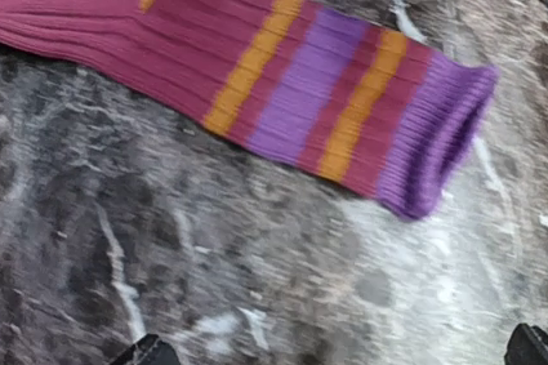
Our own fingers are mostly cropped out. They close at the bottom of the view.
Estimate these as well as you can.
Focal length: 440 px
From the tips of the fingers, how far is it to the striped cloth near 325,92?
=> around 0.12 m
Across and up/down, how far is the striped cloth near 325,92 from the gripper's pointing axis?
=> left: 0.01 m, then up: 0.02 m
